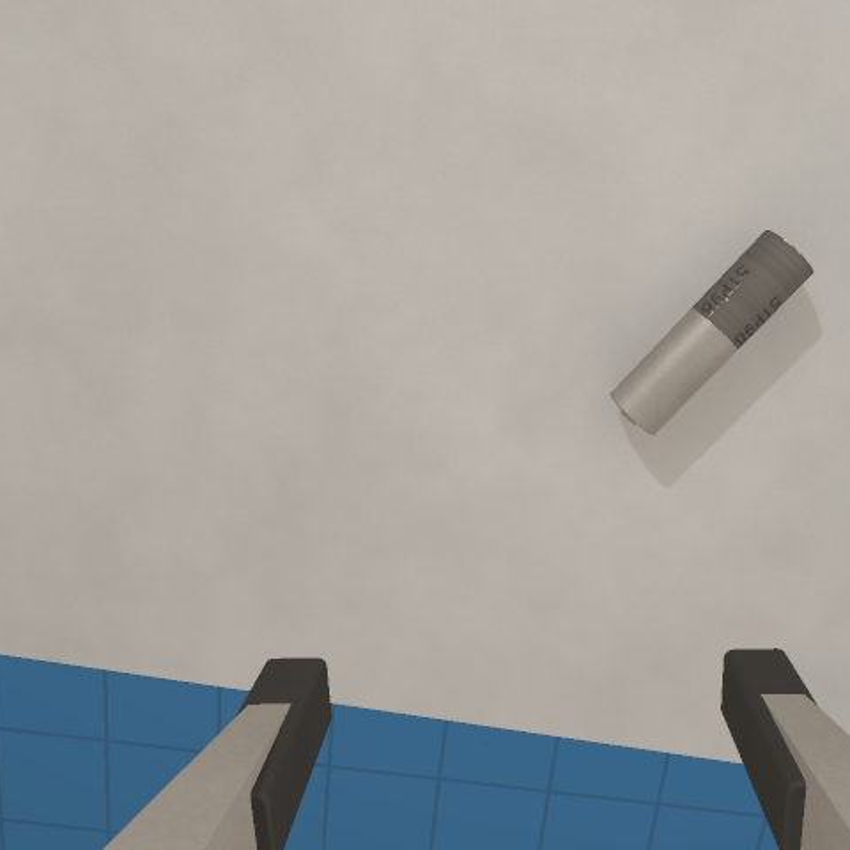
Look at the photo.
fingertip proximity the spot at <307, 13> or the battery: The battery
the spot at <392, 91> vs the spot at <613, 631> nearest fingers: The spot at <613, 631>
